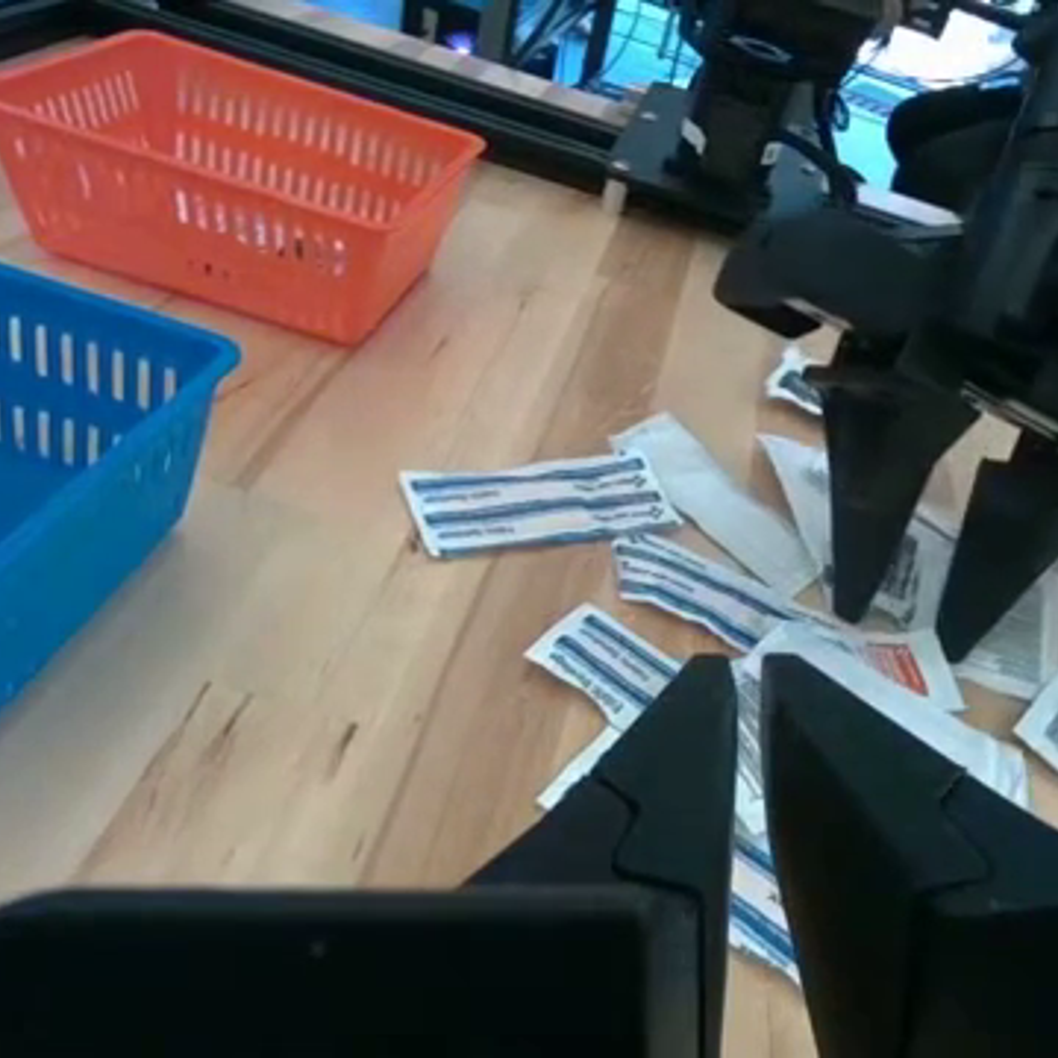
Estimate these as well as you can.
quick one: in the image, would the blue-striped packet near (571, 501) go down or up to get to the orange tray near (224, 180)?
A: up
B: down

A

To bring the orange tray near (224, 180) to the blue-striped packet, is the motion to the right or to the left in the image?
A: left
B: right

B

